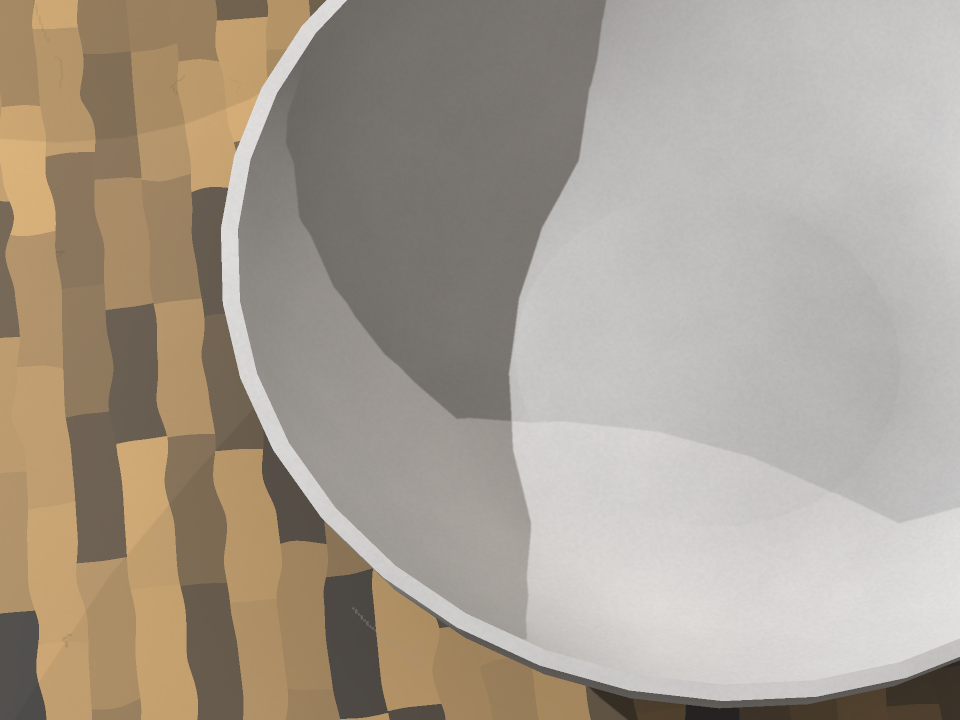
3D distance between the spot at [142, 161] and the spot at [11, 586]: 9.3 cm.
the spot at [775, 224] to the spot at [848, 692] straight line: 11.9 cm.
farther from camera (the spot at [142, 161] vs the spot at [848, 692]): The spot at [142, 161].
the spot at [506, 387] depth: 68.5 cm.
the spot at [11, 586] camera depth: 66.8 cm.
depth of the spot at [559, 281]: 69.7 cm.
